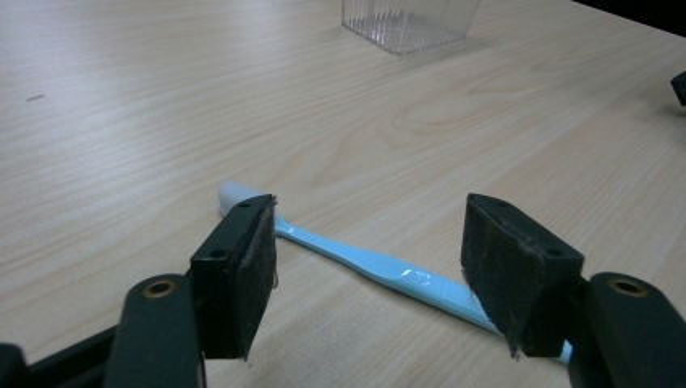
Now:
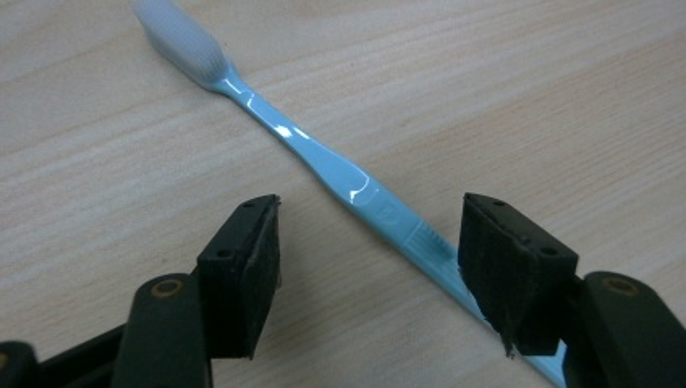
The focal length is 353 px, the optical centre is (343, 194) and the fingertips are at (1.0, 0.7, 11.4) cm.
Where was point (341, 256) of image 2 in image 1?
[397, 327]
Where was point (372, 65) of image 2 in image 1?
[373, 199]
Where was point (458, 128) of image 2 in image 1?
[452, 216]
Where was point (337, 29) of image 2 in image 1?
[341, 187]
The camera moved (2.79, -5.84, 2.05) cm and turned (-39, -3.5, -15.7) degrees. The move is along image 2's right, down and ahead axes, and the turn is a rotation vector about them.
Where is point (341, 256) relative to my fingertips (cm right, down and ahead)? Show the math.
Match in image 1: (397, 327)
Lens distortion: small
With the camera's turn undone = (397, 327) rotated by (39, 3.5, 15.7) degrees = (414, 93)
Shift in y = 93 - 256 = -163 px
Pixels from centre = 93 - 194 = -101 px
Depth = (focal length * move down - pixels from centre * move ahead) / shift = (353 * (-5.84) - (-101) * 2.05) / (-163) = (-2061.52 - (-207.05)) / (-163) = -1854.47 / (-163) = 11.4 cm
Right of the camera = (x - centre x) * depth / focal length = (341 - 343) * 11.4 / 353 = -0.1 cm
Down from the camera = (y - centre y) * depth / focal length = (256 - 194) * 11.4 / 353 = 2.0 cm
Offset = (right, down, depth) - fingertips = (-0.1, 2.0, 11.4) - (1.0, 0.7, 11.4) = (-1.1, 1.3, 0.0) cm
If I closed now, would that point be between the fingertips? maybe
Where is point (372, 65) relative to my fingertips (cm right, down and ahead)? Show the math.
Match in image 1: (373, 199)
Lens distortion: small
With the camera's turn undone = (373, 199) rotated by (39, 3.5, 15.7) degrees = (443, -65)
Shift in y = -65 - 65 = -130 px
Pixels from centre = -65 - 194 = -259 px
Depth = (focal length * move down - pixels from centre * move ahead) / shift = (353 * (-5.84) - (-259) * 2.05) / (-130) = (-2061.52 - (-530.95)) / (-130) = -1530.57 / (-130) = 11.8 cm
Right of the camera = (x - centre x) * depth / focal length = (372 - 343) * 11.8 / 353 = 1.0 cm
Down from the camera = (y - centre y) * depth / focal length = (65 - 194) * 11.8 / 353 = -4.3 cm
Offset = (right, down, depth) - fingertips = (1.0, -4.3, 11.8) - (1.0, 0.7, 11.4) = (0.0, -5.0, 0.4) cm
If I closed now, would that point be between the fingertips? no
